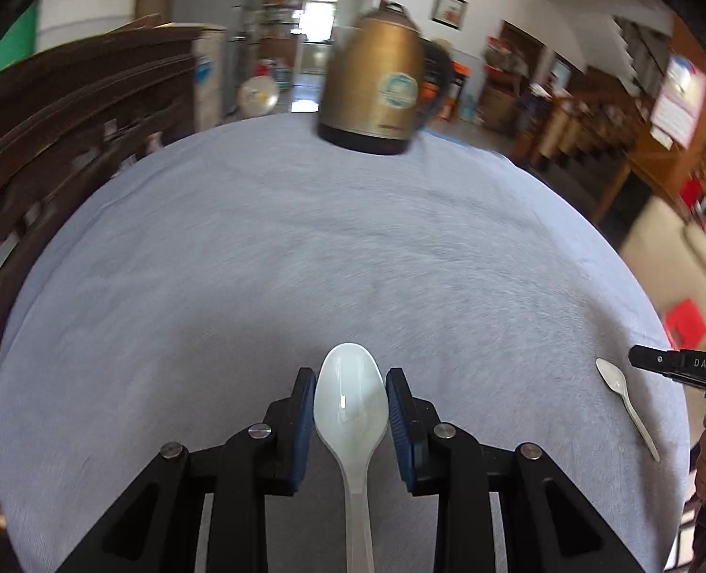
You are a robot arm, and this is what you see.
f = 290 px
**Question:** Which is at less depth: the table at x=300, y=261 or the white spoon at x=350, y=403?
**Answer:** white spoon

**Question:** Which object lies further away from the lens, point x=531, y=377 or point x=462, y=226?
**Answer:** point x=462, y=226

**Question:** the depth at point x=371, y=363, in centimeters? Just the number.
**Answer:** 13.2

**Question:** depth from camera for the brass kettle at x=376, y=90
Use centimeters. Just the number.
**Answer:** 31.5

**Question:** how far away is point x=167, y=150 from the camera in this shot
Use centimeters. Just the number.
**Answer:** 31.9

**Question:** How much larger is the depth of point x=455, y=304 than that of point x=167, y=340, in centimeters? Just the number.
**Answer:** 6.3

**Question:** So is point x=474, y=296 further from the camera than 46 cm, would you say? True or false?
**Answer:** False

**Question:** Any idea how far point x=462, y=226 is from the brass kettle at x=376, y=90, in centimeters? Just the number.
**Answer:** 20.9

